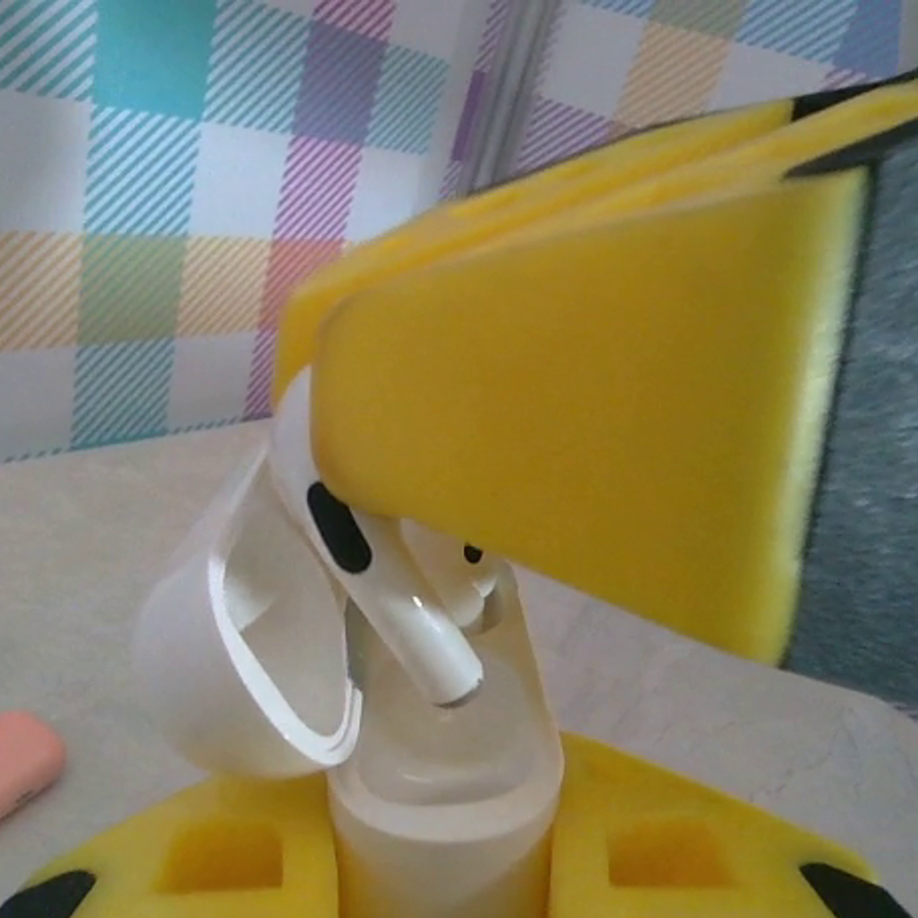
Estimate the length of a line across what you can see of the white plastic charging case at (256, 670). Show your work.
True size: about 2.2 cm
Edges: (186, 539), (311, 773)
Size in pixels = sqrt((311 - 186)^2 + (773 - 539)^2) = 265 px
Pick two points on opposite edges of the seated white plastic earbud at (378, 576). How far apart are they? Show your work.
True size: about 3.1 cm
Edges: (279, 408), (454, 704)
Size in pixels = sqrt((454 - 279)^2 + (704 - 408)^2) = 344 px
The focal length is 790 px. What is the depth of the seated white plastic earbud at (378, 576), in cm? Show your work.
Depth = focal length * true size / size in pixels = 790 * 3.1 / 344 = 7.1 cm
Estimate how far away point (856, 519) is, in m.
0.052
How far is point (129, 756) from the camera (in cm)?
39.8
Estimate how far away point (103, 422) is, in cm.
65.9
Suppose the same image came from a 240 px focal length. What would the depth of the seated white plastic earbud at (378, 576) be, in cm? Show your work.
Depth = focal length * true size / size in pixels = 240 * 3.1 / 344 = 2.2 cm
